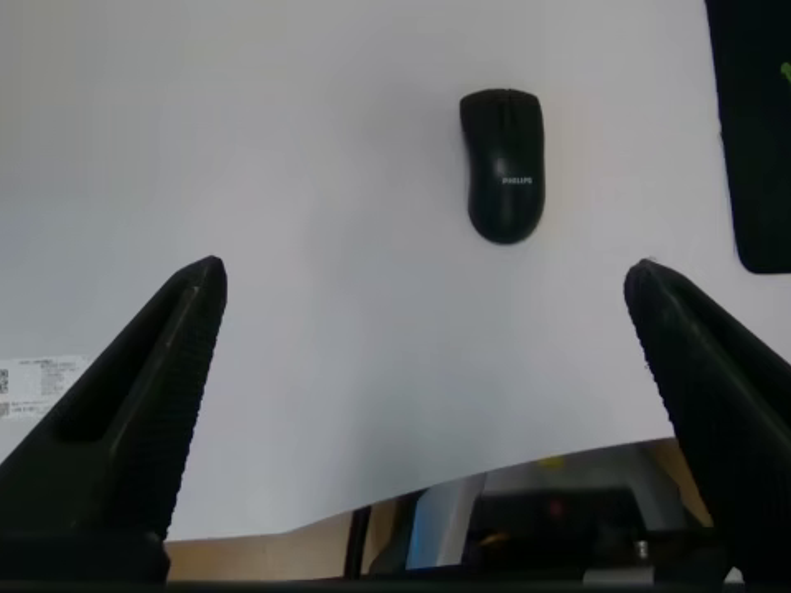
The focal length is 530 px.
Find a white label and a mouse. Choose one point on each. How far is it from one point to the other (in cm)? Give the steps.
White label: pixel (27, 382), depth ≈ 34.9 cm
Mouse: pixel (501, 140), depth ≈ 36.4 cm
Difference in the image plane ≈ 35.6 cm
Depth difference = 36.4 - 34.9 = 1.5 cm
Straight-line distance = √(difference in the image plane² + depth difference²) = √(35.6² + 1.5²) = 35.6 cm
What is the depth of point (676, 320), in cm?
9.9
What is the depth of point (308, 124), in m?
0.387
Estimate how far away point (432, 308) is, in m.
0.379
